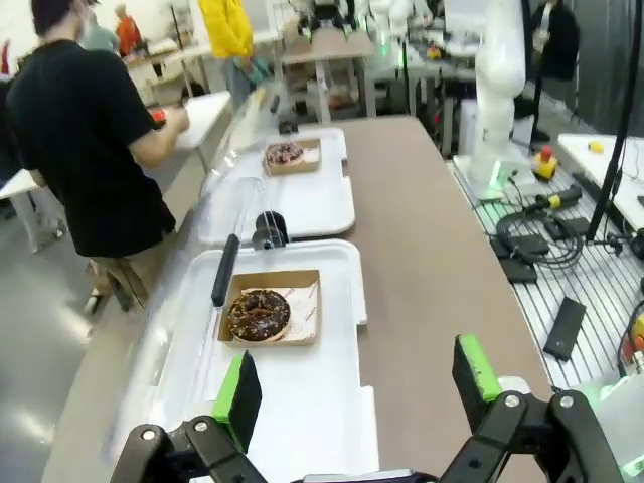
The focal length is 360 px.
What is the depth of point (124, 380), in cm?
44.2
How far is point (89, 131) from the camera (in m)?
0.675
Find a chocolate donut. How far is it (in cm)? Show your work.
Location: (260, 314)
Opposite edges: (228, 315), (289, 315)
Apparent size = 289 - 228 = 61 px
Physical size: about 9.0 cm
Distance = focal length * physical size / apparent size = 360 * 9.0 / 61 = 53.1 cm
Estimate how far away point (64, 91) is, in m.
0.597
